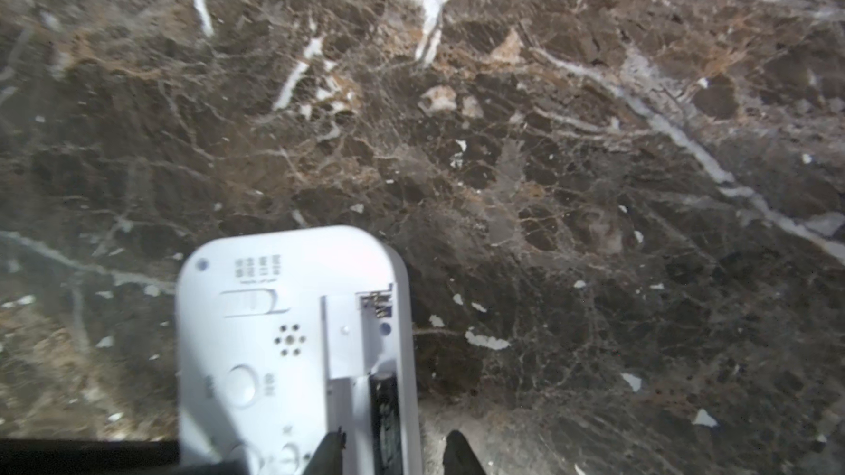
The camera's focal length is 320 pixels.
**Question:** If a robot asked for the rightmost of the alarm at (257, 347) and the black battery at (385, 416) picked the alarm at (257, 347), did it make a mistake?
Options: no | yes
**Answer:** yes

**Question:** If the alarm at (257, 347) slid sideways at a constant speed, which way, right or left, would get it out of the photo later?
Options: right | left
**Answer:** right

